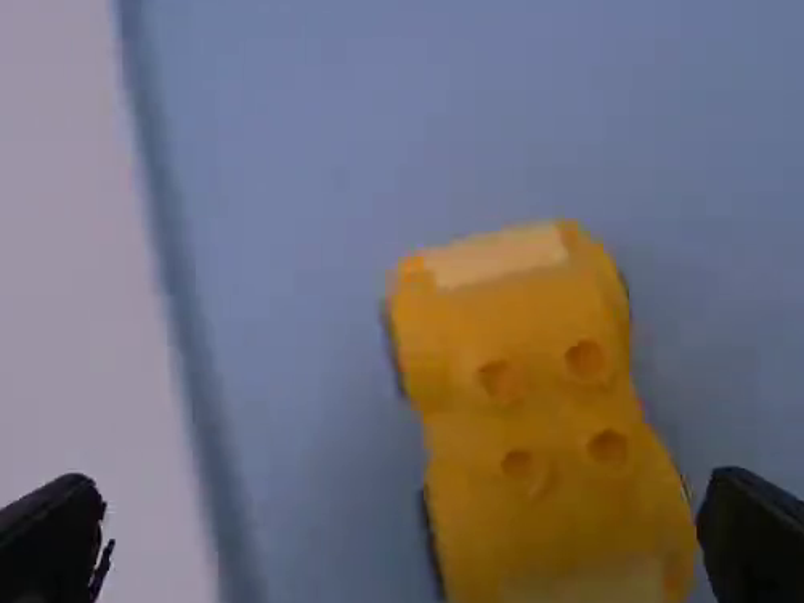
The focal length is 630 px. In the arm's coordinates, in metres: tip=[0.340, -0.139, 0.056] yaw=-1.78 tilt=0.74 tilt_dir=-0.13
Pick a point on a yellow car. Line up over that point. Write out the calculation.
Yellow car: pixel (543, 432)
Spot straight below the gripper: (428, 486)
Gap right in the image ≈ 0.026 m
Gap up in the image ≈ 0.013 m
Image right, in the arm's axes = (cos(yaw), sin(yaw)) = (cos(-1.78), sin(-1.78)) = (-0.208, -0.978)
Image up, in the arm's axes = (-sin(yaw), cos(yaw)) = (0.978, -0.208)
Move = gap right × image right + gap up × image up = 0.026 × (-0.208, -0.978) + 0.013 × (0.978, -0.208) = (0.007, -0.028) m
Goal = tip + move = (0.340, -0.139) + (0.007, -0.028) = (0.347, -0.167) m
Distance to move = √(0.007² + (-0.028)²) = 0.029 m
Lined up before moving (within 0.02 m)? 0.029 ≥ 0.02, so no
